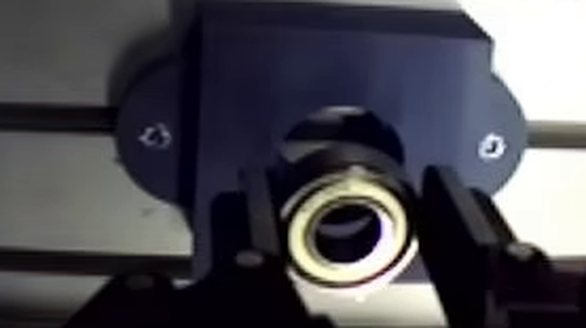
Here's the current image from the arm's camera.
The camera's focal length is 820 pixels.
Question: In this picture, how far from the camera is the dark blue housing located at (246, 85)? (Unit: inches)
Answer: 7.9 inches

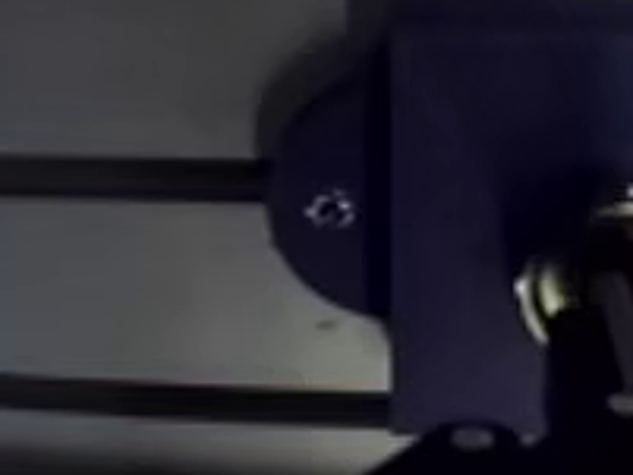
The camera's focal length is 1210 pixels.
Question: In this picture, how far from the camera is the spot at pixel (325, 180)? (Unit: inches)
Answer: 8.2 inches

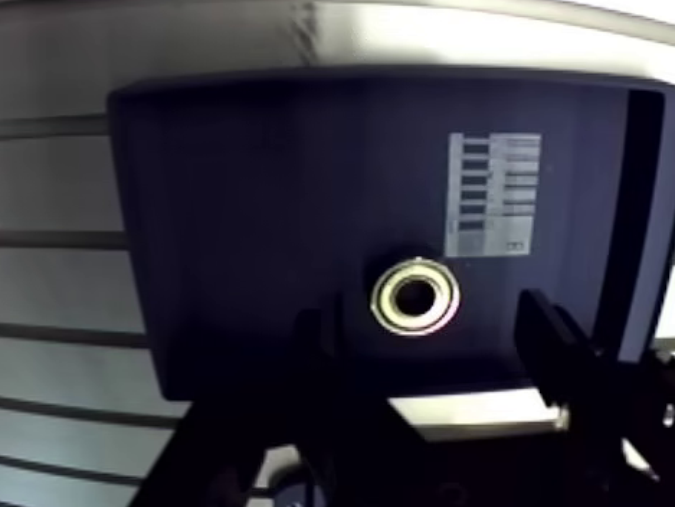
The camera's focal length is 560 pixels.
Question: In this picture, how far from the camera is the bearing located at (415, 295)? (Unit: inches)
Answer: 8.5 inches

